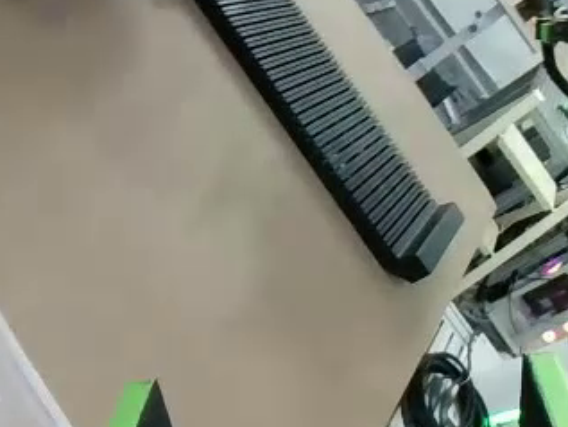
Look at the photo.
measured distance the spot at column 488, row 2 to the spot at column 382, row 424 (cm) ... 377
the spot at column 382, row 424 range from camera (cm) ... 62
real distance the spot at column 531, row 126 to the spot at column 339, row 81 (cm) ... 172
nearer to lens (the spot at column 561, row 137 / the spot at column 339, row 81) ... spot at column 339, row 81
distance camera to the spot at column 531, row 126 (cm) ... 234
camera proximity the spot at column 6, row 61 vs the spot at column 488, row 2 ... spot at column 6, row 61
the spot at column 56, row 131 depth (cm) ... 51
